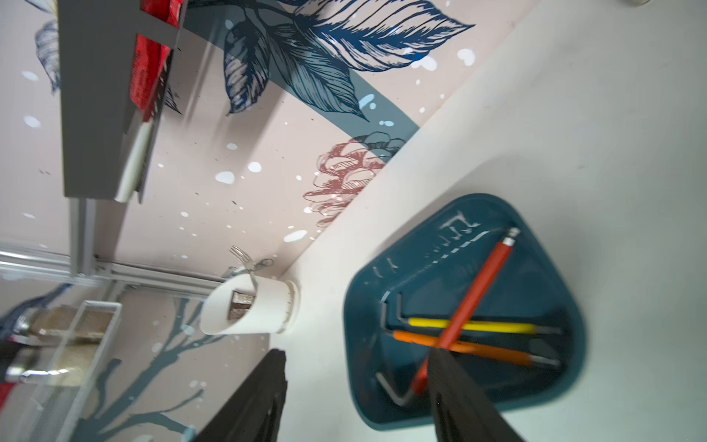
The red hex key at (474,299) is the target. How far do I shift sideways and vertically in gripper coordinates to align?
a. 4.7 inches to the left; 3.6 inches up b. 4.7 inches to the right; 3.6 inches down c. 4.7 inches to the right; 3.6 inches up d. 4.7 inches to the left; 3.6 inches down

b

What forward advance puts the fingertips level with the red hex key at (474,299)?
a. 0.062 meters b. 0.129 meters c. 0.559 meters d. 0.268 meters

b

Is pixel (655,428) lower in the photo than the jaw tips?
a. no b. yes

b

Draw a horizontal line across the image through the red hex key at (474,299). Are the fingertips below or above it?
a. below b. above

a

